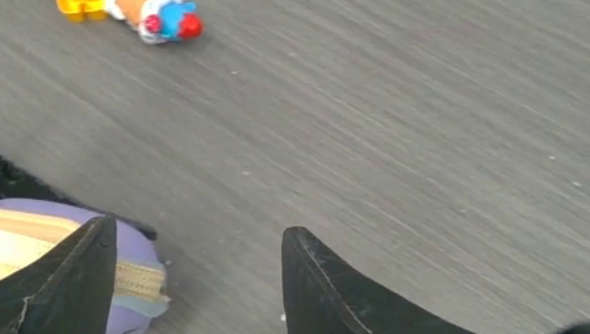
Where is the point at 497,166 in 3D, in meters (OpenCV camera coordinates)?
(0.130, 0.000, 0.395)

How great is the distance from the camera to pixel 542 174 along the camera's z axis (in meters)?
0.395

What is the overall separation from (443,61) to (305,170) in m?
0.129

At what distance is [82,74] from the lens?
0.399 m

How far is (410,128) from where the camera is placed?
0.401m

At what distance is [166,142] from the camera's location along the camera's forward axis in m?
0.385

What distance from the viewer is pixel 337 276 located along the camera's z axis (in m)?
0.106

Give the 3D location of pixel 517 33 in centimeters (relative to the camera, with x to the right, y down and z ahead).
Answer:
(15.5, -9.5, 43.2)

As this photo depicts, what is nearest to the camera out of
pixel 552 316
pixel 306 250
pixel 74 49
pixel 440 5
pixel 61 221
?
pixel 306 250

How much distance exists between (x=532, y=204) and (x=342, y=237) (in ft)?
0.404

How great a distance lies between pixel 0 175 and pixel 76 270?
0.443 ft

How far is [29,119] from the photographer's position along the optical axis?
384mm

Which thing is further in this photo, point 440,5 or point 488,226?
point 440,5

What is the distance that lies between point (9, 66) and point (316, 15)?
0.760ft

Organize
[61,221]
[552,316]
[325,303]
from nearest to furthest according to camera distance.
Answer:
[325,303] → [61,221] → [552,316]

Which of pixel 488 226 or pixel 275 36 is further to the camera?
pixel 275 36

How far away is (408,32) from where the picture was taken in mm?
428

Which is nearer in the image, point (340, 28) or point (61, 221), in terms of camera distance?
point (61, 221)

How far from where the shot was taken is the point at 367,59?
0.418 metres

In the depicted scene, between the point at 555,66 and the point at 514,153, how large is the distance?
7.5 cm

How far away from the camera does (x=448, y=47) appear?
42.5 cm

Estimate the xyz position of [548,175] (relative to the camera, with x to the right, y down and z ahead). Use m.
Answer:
(0.161, 0.006, 0.395)

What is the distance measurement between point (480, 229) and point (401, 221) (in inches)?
1.92
